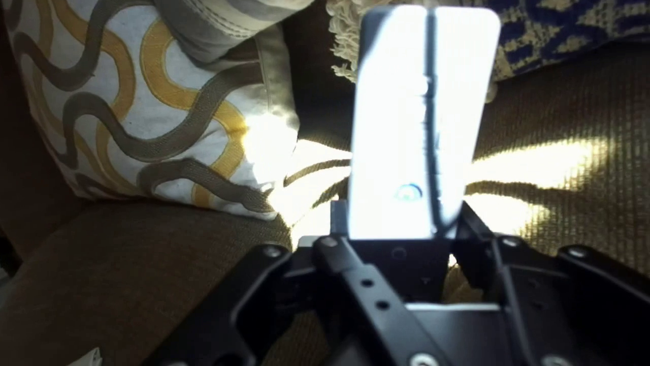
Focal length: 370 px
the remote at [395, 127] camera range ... 0.136 m
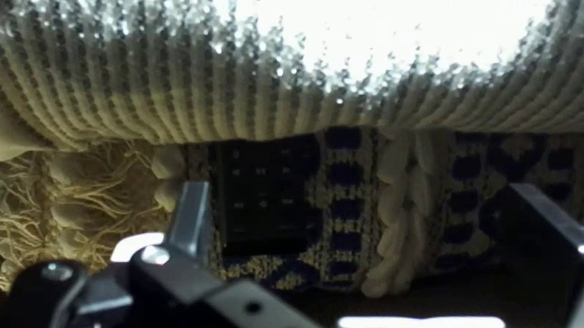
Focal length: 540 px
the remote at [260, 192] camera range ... 0.297 m
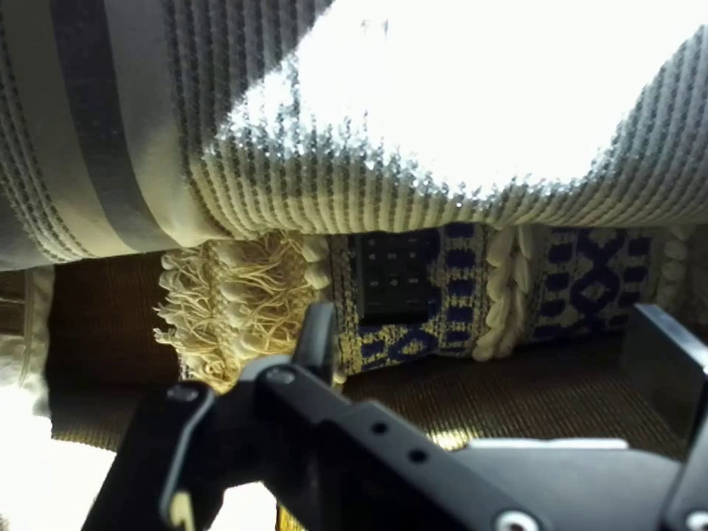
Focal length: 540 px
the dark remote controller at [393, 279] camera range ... 0.357 m
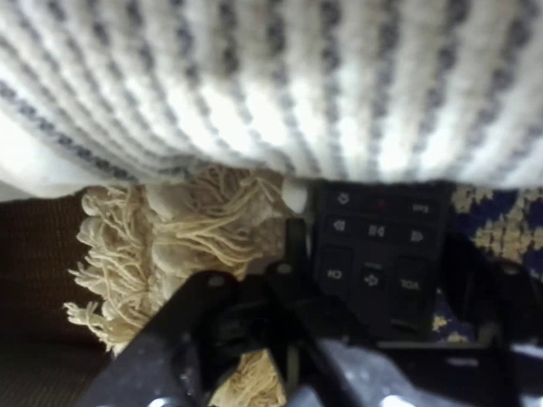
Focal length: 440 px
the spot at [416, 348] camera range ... 0.096 m
